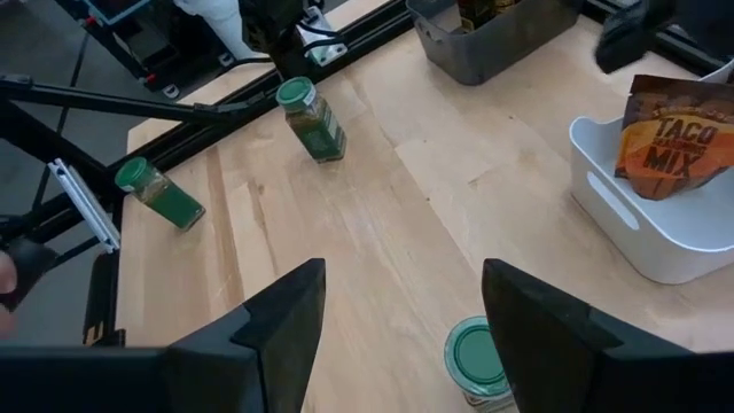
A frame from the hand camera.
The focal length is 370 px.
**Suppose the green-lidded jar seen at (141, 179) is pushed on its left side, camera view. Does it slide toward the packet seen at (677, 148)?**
Yes

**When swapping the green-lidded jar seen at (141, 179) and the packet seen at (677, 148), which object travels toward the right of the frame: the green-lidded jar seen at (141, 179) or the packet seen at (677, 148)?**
The green-lidded jar

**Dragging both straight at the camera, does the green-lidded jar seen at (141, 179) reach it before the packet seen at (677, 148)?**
No

